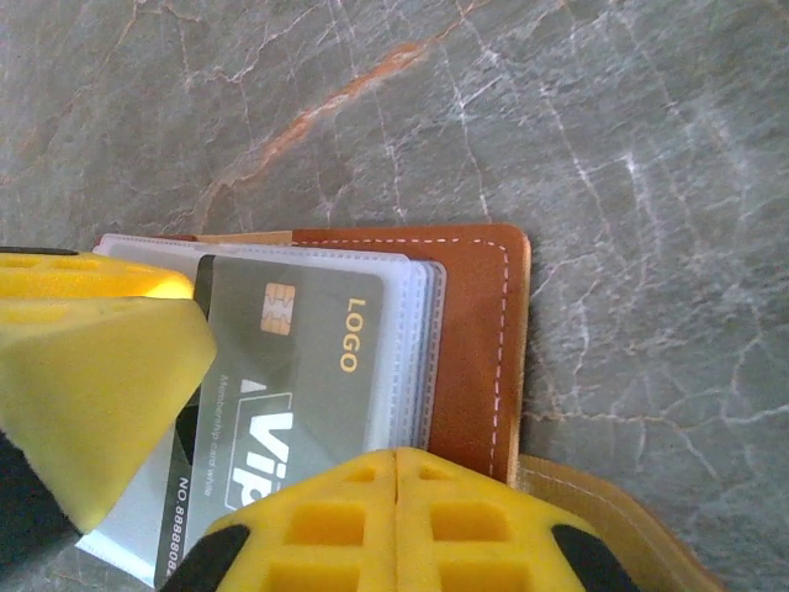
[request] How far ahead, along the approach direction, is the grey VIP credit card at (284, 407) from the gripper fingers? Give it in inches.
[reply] Approx. 0.5 in
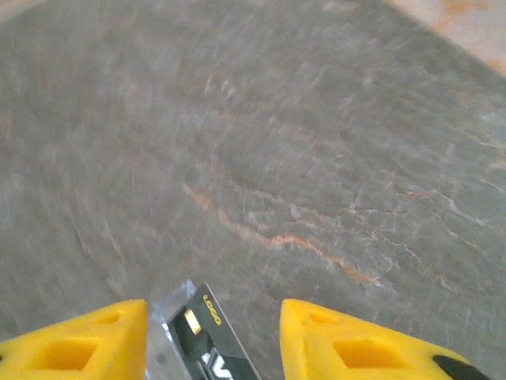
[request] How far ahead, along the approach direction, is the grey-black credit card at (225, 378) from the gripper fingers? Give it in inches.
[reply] Approx. 1.8 in
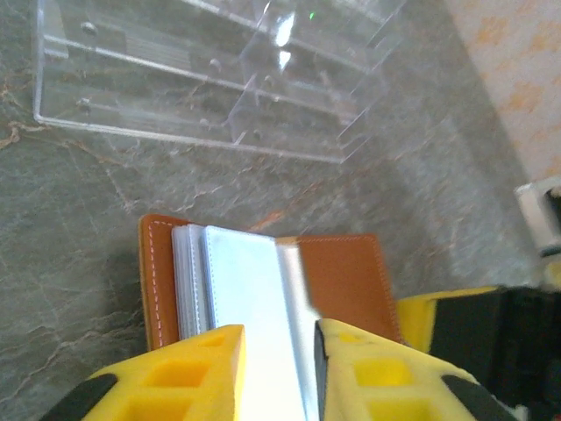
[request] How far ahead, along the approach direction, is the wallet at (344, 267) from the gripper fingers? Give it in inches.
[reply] Approx. 4.0 in
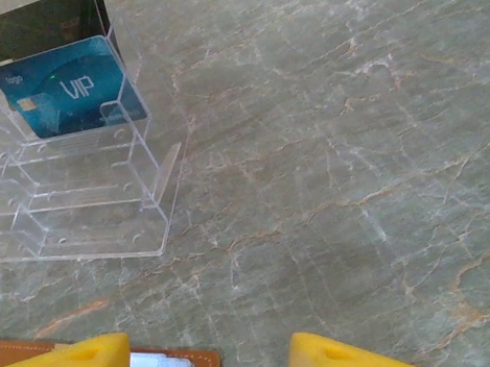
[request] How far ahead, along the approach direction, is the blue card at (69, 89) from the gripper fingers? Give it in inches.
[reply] Approx. 6.9 in
